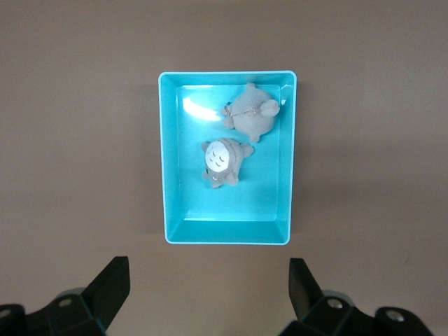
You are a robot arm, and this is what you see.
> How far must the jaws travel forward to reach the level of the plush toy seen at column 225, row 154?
367 millimetres
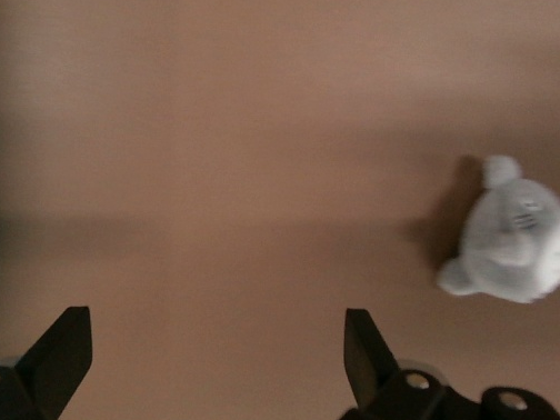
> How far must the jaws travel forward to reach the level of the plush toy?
141 millimetres
